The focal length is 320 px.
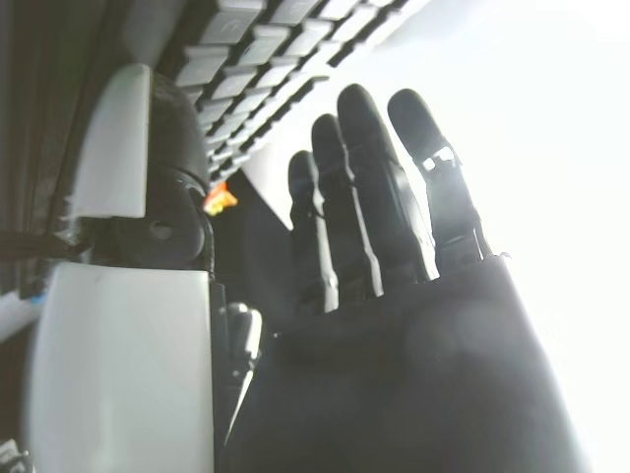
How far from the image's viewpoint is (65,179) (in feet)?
0.419
